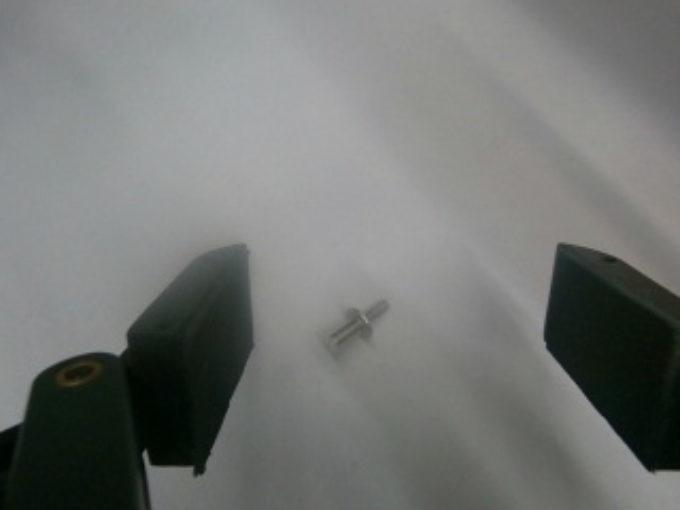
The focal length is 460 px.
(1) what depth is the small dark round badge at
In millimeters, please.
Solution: Not found
